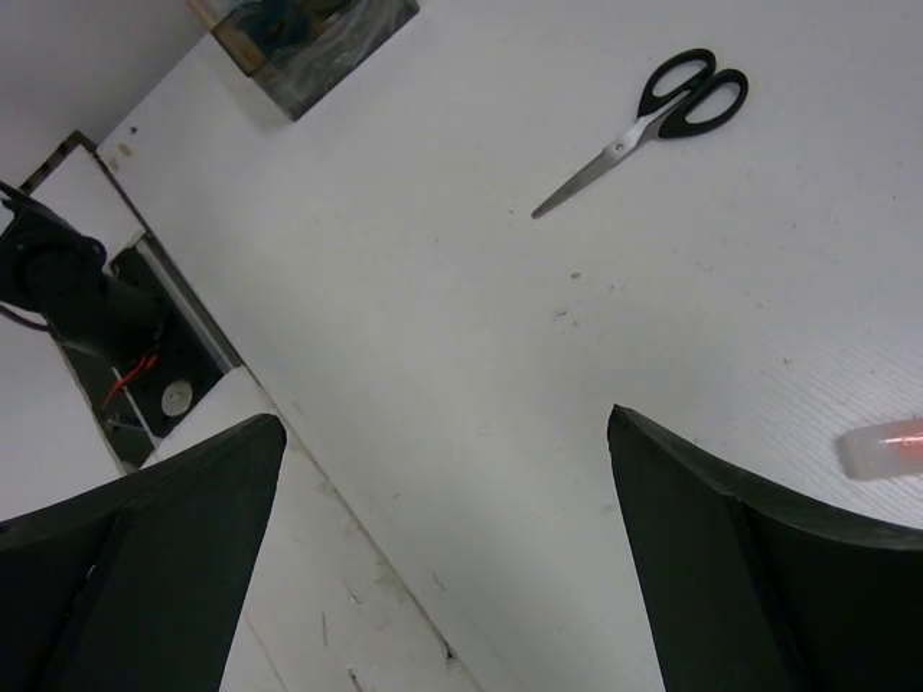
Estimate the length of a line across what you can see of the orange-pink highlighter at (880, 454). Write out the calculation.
Real size ≈ 2.5 cm
Edge pixels: (877, 424), (884, 477)
Size in the image = √((884 − 877)² + (477 − 424)²) = 53 px
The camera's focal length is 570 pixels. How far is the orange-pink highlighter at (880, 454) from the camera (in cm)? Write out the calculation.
Depth = focal length × real size ÷ size in the image = 570 × 2.5 ÷ 53 = 26.9 cm
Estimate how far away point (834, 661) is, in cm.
6.2
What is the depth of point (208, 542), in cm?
10.7
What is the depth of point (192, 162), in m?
0.545
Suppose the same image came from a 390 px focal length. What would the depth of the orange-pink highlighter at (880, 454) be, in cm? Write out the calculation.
Depth = focal length × real size ÷ size in the image = 390 × 2.5 ÷ 53 = 18.4 cm
